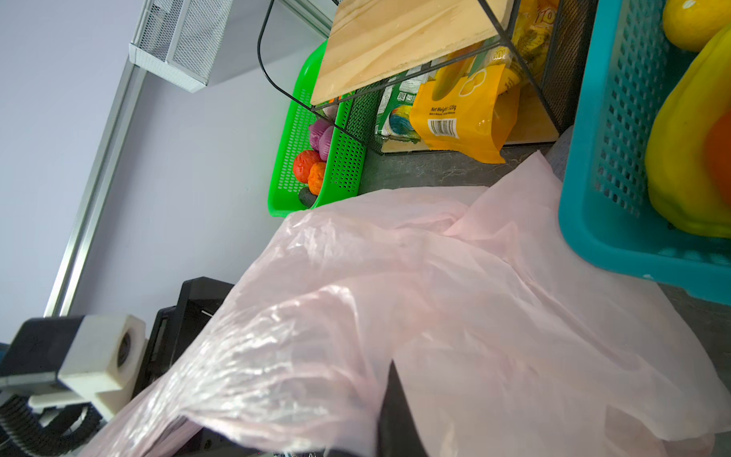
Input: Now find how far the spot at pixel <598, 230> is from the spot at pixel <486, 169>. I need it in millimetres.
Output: The distance separating the spot at pixel <486, 169> and the spot at pixel <598, 230> is roughly 185 millimetres.
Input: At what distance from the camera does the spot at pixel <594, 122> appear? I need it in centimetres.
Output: The spot at pixel <594, 122> sits 17.4 centimetres from the camera.
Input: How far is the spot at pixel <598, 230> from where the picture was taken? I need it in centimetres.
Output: From the lens, the spot at pixel <598, 230> is about 17.3 centimetres away.
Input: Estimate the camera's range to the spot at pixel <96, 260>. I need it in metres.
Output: The spot at pixel <96, 260> sits 0.556 metres from the camera.
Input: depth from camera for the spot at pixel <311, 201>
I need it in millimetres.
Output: In camera coordinates, the spot at pixel <311, 201> has a depth of 609 millimetres.
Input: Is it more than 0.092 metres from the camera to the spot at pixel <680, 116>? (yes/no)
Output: yes
